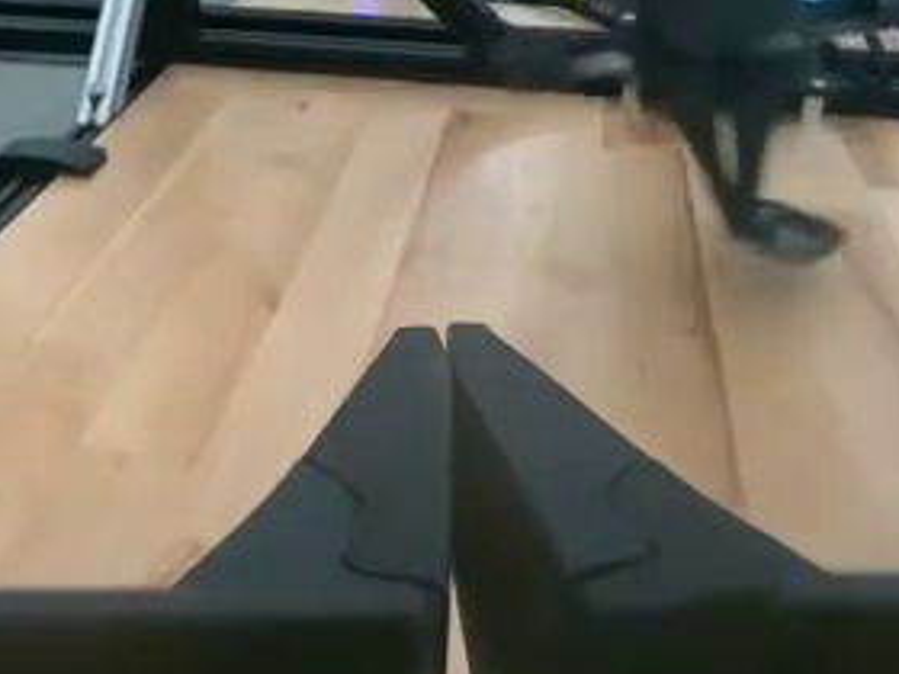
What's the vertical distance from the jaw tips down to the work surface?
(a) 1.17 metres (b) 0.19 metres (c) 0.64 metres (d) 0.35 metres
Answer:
b
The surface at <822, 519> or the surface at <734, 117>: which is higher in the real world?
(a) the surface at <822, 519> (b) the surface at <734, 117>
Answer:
b
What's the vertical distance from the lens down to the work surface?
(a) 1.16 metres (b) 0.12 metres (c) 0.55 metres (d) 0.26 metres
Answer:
d
